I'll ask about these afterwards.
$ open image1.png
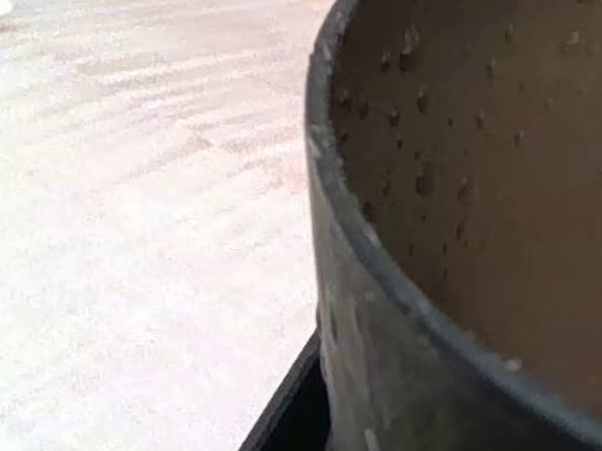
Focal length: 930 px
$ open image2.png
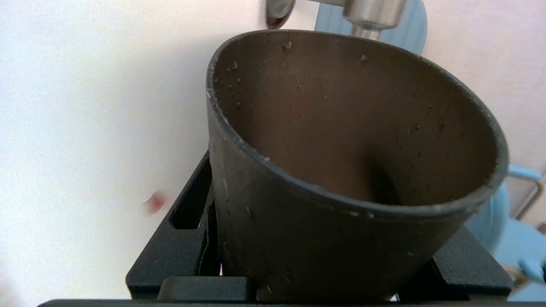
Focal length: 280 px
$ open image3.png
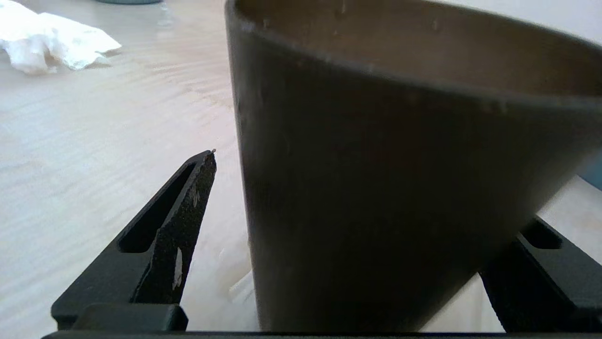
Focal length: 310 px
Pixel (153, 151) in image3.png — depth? About 22.6 cm
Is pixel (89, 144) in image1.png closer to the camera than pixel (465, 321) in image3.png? No
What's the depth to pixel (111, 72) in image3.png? About 33.1 cm
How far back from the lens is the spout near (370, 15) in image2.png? About 13.1 cm
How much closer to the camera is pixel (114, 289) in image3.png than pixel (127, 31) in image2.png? 4.3 cm
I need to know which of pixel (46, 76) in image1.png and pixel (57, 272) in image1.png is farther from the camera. Pixel (46, 76) in image1.png
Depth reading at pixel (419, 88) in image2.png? About 9.3 cm
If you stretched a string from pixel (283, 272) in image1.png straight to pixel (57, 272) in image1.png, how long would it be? About 6.1 cm
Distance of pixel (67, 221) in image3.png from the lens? About 16.6 cm
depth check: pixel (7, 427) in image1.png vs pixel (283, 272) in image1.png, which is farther Pixel (283, 272) in image1.png
